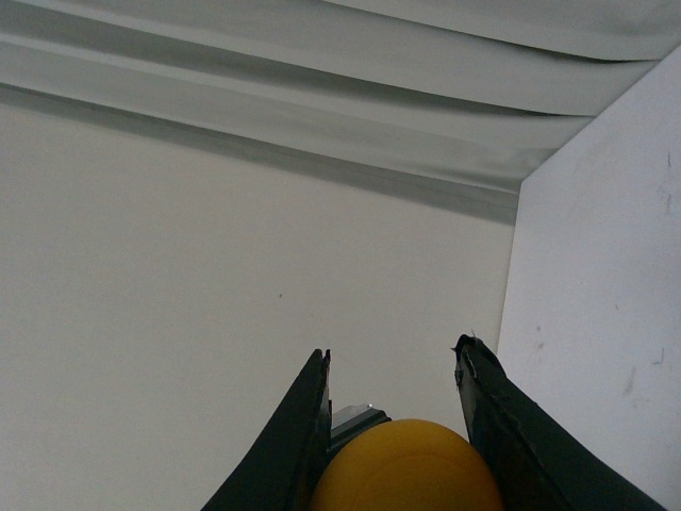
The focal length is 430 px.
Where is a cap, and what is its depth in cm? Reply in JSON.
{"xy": [410, 468], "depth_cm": 7.0}
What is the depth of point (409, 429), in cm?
7.6
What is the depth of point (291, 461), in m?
0.065
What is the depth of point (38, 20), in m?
0.578
